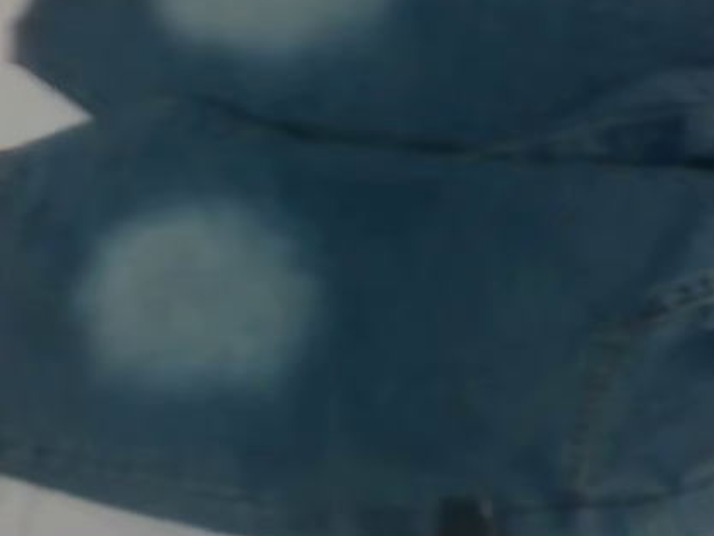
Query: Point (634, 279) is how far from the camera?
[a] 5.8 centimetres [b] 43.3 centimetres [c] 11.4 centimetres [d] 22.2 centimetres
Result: b
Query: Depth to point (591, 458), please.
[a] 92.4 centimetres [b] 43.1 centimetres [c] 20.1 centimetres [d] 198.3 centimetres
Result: b
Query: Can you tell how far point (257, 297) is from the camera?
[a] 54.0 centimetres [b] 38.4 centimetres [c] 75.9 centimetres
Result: a
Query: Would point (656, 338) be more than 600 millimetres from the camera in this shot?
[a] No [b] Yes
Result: a
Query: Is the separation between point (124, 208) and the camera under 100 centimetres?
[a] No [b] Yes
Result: b
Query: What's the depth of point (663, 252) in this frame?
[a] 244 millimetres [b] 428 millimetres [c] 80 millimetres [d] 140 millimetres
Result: b
